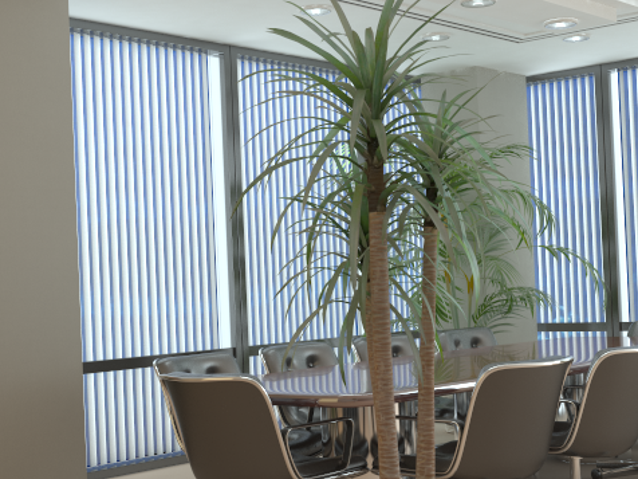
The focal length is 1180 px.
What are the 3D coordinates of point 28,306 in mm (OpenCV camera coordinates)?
(-1633, 379, 6708)

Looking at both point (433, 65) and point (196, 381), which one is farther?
point (433, 65)

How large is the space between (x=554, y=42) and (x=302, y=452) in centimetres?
449

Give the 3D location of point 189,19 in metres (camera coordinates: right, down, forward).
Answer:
(-0.87, -1.48, 8.02)

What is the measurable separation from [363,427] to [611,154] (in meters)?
5.27

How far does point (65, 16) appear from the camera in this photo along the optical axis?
23.0 ft

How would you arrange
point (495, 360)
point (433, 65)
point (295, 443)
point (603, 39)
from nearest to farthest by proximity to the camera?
point (295, 443), point (495, 360), point (603, 39), point (433, 65)

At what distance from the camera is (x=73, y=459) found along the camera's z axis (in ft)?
22.5

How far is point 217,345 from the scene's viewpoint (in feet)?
28.9

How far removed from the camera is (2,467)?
21.4 feet

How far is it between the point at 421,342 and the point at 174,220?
5.45m

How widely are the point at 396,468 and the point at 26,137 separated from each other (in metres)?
4.27

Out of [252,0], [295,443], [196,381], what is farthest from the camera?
[252,0]

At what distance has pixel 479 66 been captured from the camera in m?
10.2

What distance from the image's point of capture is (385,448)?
310cm

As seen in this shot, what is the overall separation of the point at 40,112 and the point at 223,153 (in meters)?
2.21

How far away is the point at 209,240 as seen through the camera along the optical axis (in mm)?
8775

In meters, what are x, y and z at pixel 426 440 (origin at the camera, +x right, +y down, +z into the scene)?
(0.30, 0.55, 3.22)

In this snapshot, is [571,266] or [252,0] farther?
[571,266]

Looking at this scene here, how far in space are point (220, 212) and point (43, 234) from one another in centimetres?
225

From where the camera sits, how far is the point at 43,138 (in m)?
6.85

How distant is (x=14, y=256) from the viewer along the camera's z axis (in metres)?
6.66

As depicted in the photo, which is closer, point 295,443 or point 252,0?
point 295,443
